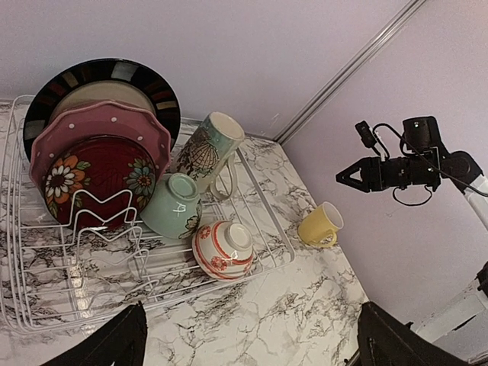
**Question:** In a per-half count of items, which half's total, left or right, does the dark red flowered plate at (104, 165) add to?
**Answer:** Left

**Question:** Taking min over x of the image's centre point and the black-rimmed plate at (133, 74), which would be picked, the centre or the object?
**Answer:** The object

